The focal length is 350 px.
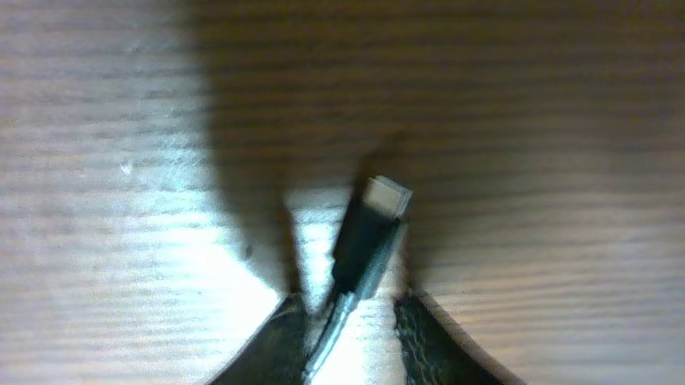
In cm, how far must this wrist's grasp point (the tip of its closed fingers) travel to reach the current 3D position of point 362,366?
2.8

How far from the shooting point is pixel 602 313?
0.106 metres

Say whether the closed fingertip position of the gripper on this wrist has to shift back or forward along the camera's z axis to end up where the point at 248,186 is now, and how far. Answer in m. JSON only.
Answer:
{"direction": "back", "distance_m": 0.020}

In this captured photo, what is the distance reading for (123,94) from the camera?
0.063 m

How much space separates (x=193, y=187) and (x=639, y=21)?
0.302ft

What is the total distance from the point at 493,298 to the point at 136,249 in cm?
9.5

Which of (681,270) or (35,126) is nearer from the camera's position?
(35,126)

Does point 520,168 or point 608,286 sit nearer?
point 520,168

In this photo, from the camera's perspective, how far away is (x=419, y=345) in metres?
0.067

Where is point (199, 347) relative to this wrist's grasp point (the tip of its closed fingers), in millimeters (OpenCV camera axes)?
(-41, 11, 6)

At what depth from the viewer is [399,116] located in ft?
0.227

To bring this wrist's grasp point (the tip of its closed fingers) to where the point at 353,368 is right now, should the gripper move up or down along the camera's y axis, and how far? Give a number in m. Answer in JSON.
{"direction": "down", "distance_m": 0.022}

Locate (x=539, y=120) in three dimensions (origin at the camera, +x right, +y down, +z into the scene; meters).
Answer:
(0.041, -0.015, 0.071)

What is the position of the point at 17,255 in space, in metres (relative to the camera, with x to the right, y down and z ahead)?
(-0.074, 0.015, 0.080)

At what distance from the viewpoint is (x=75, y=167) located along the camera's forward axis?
0.229ft

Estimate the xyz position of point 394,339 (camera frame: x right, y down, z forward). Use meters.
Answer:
(0.017, 0.045, 0.105)

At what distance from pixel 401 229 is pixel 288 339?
36mm

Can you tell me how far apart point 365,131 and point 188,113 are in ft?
0.113

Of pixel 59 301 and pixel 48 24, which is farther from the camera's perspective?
pixel 59 301

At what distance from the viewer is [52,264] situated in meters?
0.082

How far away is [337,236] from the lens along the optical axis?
8.4 centimetres

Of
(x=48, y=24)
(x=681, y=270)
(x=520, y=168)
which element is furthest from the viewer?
(x=681, y=270)

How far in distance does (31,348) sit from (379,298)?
9.8cm

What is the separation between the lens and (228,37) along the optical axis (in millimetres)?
60

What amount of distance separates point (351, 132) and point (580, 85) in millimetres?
46

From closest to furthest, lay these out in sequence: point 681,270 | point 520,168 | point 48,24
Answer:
point 48,24
point 520,168
point 681,270

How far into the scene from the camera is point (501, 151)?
0.244 feet
